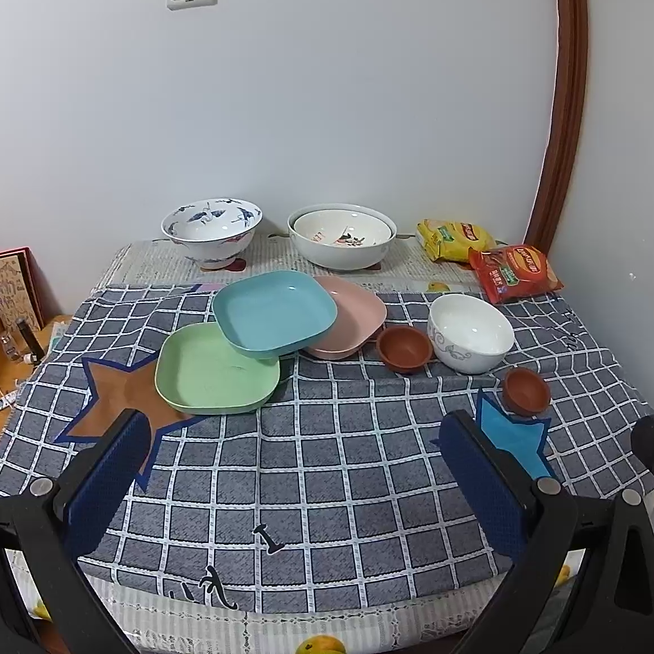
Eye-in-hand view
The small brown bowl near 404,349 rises 25 mm from the table.
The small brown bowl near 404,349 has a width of 69 mm.
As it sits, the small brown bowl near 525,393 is 24 mm tall.
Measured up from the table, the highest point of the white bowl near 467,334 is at 59 mm.
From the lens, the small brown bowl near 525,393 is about 367 mm away.
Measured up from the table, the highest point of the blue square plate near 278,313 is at 54 mm.
